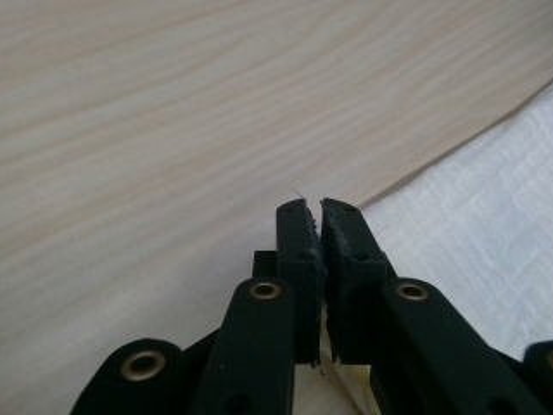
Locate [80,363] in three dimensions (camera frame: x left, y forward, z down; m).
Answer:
(0.060, 0.115, 0.048)

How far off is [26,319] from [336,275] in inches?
4.03

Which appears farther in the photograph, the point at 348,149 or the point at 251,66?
the point at 251,66

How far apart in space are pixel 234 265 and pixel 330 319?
0.057m

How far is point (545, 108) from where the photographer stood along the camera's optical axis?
0.199m

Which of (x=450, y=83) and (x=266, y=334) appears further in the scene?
(x=450, y=83)

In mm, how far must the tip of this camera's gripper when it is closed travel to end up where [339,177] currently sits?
54

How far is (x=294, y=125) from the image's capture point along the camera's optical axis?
174 millimetres

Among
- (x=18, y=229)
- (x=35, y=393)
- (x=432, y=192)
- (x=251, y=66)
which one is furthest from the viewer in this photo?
(x=251, y=66)

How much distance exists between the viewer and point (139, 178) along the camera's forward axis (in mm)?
151

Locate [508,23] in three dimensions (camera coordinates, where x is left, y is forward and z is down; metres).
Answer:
(-0.151, 0.239, -0.120)

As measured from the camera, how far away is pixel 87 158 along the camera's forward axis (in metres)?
0.153

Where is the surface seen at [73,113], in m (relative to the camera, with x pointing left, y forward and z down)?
(0.089, 0.165, -0.041)

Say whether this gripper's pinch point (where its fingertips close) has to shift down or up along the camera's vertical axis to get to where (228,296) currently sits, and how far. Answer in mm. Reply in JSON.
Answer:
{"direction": "down", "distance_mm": 23}

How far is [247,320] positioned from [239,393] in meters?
0.016

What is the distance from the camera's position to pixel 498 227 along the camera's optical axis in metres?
0.155

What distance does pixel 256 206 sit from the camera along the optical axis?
14.9 centimetres

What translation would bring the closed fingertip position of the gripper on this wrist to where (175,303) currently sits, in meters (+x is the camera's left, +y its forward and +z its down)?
(0.045, 0.014, 0.025)

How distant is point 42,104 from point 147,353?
0.493 feet

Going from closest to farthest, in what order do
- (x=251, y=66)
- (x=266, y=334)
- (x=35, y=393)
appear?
(x=266, y=334) < (x=35, y=393) < (x=251, y=66)

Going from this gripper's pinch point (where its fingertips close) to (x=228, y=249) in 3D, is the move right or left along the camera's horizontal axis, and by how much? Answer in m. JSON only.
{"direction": "left", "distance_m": 0.029}

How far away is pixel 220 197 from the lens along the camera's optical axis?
0.492ft

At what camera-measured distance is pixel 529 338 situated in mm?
132

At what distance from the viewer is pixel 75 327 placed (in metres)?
0.120

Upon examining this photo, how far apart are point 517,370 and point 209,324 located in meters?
0.090

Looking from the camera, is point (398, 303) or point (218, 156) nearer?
point (398, 303)

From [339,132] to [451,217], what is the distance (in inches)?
2.43
